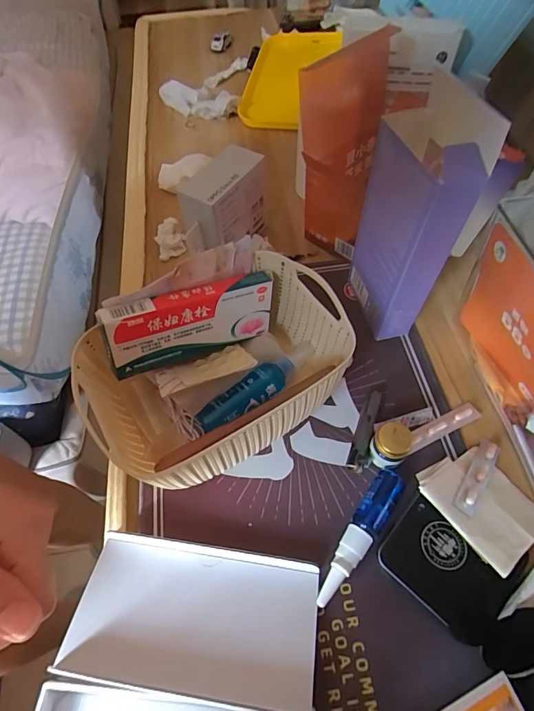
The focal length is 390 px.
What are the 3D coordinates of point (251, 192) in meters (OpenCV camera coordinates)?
(-0.018, -0.184, 0.445)

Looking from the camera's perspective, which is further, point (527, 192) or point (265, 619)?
point (527, 192)

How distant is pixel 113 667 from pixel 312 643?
133mm

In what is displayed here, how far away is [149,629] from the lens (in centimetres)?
27.9

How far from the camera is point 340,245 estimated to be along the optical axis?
1.526 ft

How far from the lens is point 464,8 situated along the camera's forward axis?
0.464 metres

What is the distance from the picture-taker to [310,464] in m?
0.360

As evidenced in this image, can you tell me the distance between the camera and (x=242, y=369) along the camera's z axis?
352 mm

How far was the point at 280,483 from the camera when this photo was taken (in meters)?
0.351

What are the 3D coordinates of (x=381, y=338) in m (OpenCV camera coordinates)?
(0.122, -0.018, 0.418)

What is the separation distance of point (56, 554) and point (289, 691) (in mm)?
918

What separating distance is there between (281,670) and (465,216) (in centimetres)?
34.0

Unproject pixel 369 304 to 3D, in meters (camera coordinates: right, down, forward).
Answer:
(0.109, -0.055, 0.418)

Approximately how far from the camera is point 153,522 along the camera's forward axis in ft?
1.096

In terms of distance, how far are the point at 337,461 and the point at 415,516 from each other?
0.252ft

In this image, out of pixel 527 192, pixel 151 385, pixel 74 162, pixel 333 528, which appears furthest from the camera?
pixel 74 162

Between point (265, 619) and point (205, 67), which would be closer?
point (265, 619)

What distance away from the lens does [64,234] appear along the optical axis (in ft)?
2.619

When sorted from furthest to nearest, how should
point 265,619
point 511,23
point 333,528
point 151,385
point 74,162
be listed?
point 74,162
point 511,23
point 151,385
point 333,528
point 265,619

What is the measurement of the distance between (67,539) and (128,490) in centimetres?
51.2

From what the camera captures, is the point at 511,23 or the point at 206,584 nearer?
the point at 206,584

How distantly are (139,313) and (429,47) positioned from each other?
1.394ft

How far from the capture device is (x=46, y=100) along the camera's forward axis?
0.907 m
